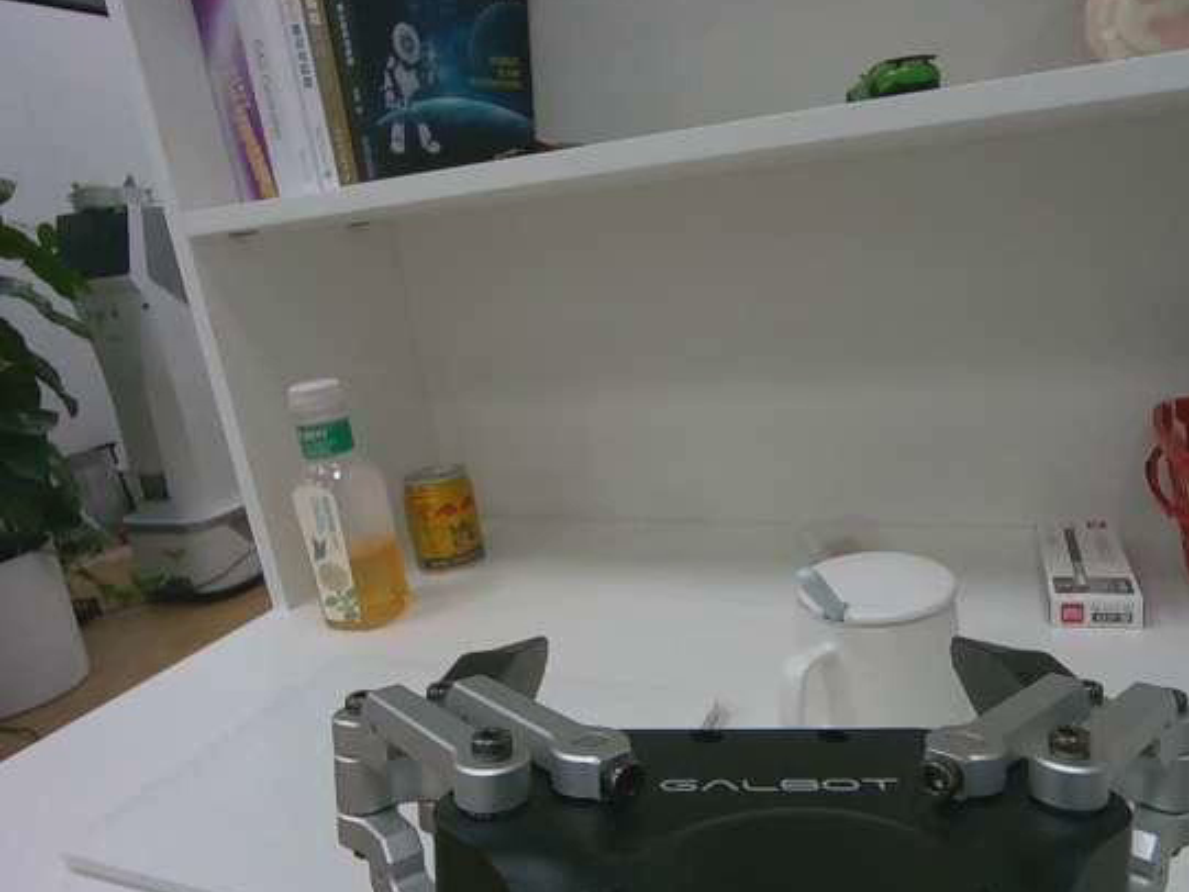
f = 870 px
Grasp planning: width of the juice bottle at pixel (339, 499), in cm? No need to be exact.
7 cm
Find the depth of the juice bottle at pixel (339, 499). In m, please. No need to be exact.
0.68 m
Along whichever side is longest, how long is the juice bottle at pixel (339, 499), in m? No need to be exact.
0.21 m
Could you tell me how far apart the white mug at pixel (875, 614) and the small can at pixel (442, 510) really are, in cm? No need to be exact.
49 cm
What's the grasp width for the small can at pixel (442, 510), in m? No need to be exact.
0.06 m
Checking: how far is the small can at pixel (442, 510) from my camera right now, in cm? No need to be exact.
79 cm
